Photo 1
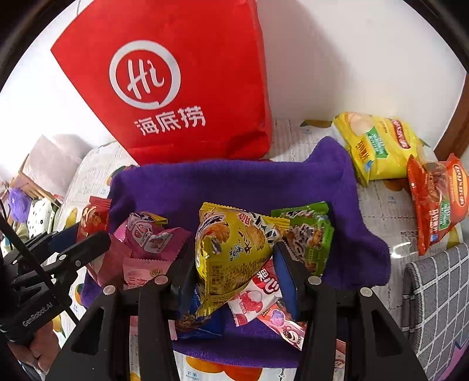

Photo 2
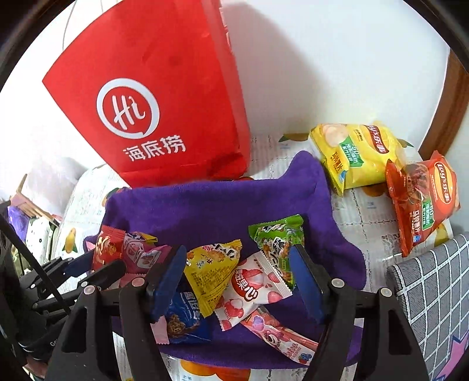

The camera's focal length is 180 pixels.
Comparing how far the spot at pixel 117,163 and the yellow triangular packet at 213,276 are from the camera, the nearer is the yellow triangular packet at 213,276.
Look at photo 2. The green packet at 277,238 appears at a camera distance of 166 millimetres.
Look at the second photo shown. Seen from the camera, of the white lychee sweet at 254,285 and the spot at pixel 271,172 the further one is the spot at pixel 271,172.
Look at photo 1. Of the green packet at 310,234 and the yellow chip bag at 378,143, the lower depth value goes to the green packet.
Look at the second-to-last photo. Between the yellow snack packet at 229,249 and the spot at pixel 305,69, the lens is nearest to the yellow snack packet at 229,249.
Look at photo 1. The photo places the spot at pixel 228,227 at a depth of 89 millimetres.
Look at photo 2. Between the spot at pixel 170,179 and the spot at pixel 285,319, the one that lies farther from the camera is the spot at pixel 170,179.
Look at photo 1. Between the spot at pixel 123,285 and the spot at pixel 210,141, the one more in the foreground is the spot at pixel 123,285.
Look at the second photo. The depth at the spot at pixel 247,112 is 288 millimetres.
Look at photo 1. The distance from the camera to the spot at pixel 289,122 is 282 millimetres.
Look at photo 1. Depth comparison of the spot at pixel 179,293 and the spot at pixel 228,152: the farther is the spot at pixel 228,152.
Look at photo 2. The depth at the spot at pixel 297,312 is 157 millimetres.
